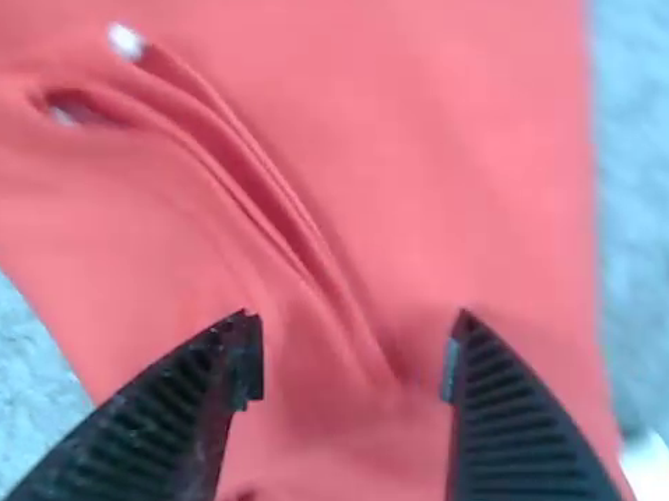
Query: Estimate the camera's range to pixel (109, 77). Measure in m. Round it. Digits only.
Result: 0.13
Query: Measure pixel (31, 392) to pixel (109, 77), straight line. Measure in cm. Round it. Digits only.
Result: 10
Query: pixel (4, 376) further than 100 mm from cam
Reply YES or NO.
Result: YES
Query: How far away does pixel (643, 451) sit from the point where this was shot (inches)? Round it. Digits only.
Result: 7
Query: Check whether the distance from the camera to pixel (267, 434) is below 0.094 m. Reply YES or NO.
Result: NO
